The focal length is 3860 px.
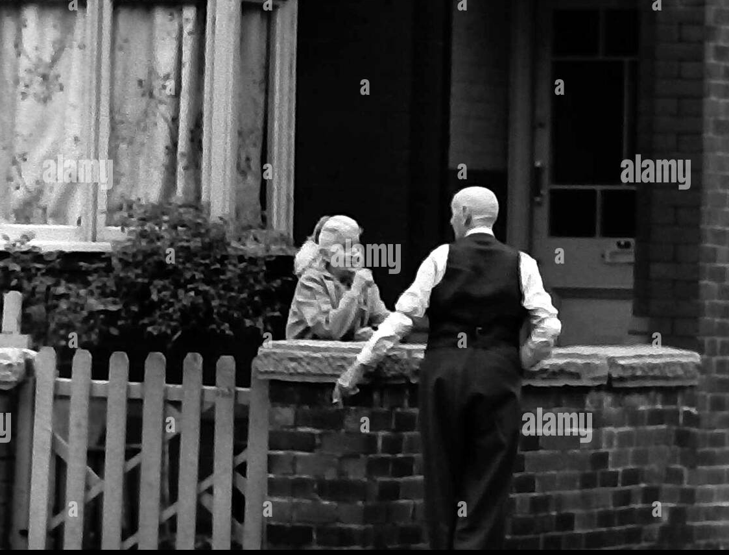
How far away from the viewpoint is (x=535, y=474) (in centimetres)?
1806

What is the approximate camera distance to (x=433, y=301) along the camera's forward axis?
15945 mm

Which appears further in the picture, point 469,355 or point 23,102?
point 23,102

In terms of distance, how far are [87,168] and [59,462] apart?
3667mm

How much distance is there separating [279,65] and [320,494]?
4.90 meters

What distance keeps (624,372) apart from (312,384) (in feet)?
7.91

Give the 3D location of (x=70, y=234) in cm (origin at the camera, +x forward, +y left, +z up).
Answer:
(2091, 159, 23)

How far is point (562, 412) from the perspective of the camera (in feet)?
60.0

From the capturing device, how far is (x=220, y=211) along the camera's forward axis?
20611mm

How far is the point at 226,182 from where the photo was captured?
2069cm

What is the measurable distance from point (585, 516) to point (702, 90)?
2.54 meters

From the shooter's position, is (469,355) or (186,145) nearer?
(469,355)

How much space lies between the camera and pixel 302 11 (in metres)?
21.8

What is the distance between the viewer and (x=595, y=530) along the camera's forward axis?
18684 millimetres

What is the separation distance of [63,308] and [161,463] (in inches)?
125

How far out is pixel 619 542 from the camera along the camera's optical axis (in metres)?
19.0

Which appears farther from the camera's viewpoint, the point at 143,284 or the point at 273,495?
the point at 143,284

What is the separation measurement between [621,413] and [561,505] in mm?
855

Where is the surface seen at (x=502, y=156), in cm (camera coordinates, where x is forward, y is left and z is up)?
(2391, -85, 75)

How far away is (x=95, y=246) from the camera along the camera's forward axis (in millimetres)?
20579

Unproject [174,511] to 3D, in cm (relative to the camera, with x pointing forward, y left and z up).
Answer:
(1709, 84, -104)
